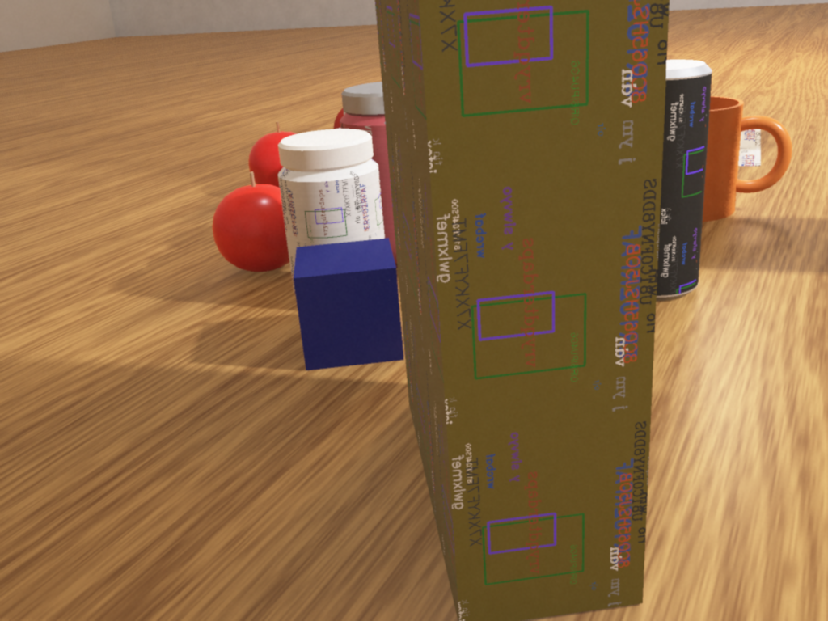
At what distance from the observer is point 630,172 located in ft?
0.675

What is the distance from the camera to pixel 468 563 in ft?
0.806

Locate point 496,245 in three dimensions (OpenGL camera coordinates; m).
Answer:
(0.021, 0.017, -0.209)

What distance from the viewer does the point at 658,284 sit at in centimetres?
47.9

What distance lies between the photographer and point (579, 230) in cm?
21.0

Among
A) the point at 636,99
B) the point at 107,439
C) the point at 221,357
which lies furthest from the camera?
the point at 221,357

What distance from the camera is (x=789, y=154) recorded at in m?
0.609

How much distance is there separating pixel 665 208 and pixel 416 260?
24.5cm

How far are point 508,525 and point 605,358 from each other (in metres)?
0.059

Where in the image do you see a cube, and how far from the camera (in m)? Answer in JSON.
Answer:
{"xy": [348, 304], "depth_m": 0.423}

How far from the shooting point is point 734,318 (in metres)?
0.456

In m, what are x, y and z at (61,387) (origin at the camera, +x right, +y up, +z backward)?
(-0.190, -0.041, -0.437)

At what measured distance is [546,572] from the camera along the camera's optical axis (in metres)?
0.250

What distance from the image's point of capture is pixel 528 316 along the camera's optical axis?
8.56 inches

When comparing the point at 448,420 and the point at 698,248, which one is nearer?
the point at 448,420

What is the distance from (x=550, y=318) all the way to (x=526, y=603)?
9.6 centimetres

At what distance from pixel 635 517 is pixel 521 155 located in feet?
0.387

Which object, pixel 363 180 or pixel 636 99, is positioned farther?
pixel 363 180
